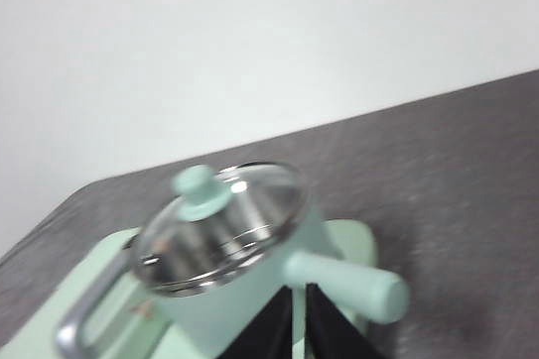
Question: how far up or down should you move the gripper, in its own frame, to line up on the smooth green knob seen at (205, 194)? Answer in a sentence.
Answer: Move the gripper 5.0 cm down.

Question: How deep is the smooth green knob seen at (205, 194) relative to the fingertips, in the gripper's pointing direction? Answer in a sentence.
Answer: It's 20.8 cm.

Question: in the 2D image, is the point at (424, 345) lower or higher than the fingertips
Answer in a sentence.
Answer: In the 2D image, the point at (424, 345) appears lower than the fingertips.

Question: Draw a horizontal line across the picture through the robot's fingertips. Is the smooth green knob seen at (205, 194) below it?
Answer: No.

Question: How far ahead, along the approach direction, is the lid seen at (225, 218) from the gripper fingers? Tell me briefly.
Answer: About 21.5 cm along the axis.

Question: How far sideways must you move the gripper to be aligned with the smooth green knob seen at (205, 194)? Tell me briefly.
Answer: Roughly 6.9 cm left.

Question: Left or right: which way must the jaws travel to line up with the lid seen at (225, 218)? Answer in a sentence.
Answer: It's left for the lid seen at (225, 218).

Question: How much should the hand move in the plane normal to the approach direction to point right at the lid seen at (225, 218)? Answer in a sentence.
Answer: It's 5.6 cm left and 7.3 cm down in the gripper's frame.

